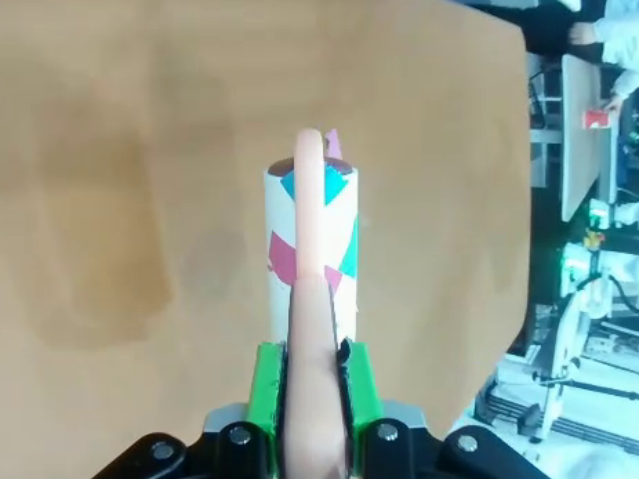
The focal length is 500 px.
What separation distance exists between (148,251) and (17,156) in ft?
0.297

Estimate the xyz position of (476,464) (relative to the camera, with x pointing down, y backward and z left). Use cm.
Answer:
(4.9, -9.8, -3.5)

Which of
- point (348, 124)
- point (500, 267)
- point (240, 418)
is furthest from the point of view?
point (500, 267)

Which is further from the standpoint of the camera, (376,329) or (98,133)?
(376,329)

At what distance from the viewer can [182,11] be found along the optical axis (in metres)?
0.260

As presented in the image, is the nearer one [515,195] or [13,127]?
[13,127]

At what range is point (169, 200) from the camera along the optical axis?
0.889 feet

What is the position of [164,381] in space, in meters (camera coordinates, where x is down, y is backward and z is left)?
(0.084, -0.279, 0.091)

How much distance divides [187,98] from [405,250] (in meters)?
0.294

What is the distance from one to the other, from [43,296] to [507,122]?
71.5cm

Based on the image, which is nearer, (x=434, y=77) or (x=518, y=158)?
(x=434, y=77)

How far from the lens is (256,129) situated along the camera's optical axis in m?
0.318

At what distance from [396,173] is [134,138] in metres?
0.281

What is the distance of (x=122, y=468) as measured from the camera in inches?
3.77

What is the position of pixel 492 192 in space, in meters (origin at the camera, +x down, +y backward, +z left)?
(-0.069, -0.704, -0.253)

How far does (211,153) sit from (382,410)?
207 millimetres

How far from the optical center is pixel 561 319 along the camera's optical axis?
1793mm

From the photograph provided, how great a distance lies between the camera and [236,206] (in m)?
0.312

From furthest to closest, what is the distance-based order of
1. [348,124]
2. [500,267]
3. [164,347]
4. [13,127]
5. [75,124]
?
[500,267]
[348,124]
[164,347]
[75,124]
[13,127]

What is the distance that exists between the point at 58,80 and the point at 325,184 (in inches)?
5.53

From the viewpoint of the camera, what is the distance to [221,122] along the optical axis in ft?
0.966

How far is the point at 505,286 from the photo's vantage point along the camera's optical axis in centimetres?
82.3

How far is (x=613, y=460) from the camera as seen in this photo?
77.0 centimetres
